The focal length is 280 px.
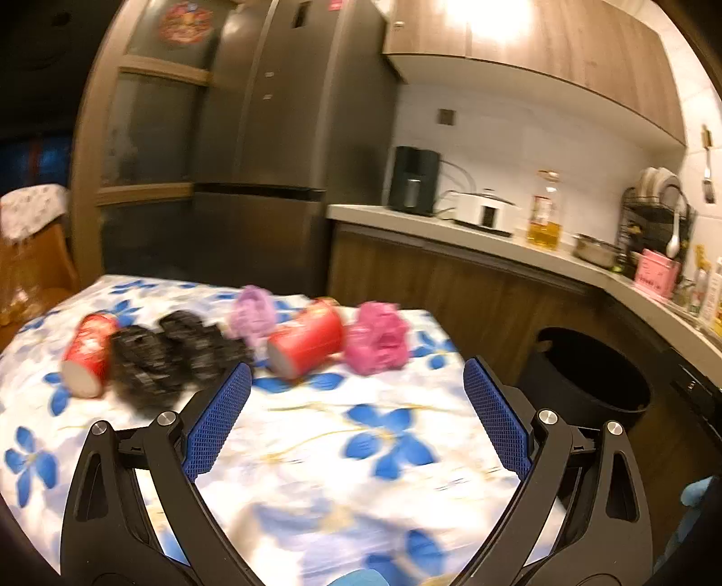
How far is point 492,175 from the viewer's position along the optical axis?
3.799 feet

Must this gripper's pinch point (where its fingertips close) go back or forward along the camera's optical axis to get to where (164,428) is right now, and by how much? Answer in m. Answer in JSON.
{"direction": "back", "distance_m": 0.073}

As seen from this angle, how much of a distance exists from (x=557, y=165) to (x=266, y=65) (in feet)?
4.530

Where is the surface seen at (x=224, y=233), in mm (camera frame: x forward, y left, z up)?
(1023, 546, 220)

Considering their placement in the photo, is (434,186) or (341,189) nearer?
(341,189)

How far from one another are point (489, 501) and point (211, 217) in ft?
4.105

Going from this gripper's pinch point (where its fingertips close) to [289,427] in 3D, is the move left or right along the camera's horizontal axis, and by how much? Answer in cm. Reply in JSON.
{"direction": "left", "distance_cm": 6.2}

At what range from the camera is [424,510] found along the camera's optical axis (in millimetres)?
157

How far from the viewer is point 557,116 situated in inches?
35.93

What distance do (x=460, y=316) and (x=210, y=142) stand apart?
1225mm

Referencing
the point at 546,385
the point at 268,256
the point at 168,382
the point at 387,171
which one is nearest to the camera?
the point at 168,382

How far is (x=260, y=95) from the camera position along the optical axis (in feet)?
2.607

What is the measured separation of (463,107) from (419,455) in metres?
1.491

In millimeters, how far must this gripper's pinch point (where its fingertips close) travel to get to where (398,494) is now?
141

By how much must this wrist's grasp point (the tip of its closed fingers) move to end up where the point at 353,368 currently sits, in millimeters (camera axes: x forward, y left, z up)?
(194, 5, -64)

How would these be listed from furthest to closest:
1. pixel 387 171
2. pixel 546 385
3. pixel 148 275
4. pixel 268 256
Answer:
pixel 387 171 > pixel 148 275 > pixel 268 256 > pixel 546 385

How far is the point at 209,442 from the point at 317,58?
1.019 meters

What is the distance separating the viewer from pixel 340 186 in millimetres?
965

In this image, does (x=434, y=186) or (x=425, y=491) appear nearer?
(x=425, y=491)

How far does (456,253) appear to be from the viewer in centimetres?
82.0

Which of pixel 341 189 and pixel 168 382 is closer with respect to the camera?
pixel 168 382

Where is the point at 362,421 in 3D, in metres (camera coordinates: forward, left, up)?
(0.245, -0.005, -0.130)

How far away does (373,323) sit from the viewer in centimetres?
34.5

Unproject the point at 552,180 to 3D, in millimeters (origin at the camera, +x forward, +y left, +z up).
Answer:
(888, -824, 451)

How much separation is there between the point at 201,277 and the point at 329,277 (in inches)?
25.75

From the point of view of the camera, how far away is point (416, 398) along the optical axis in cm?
30.0

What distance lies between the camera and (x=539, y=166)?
104.4cm
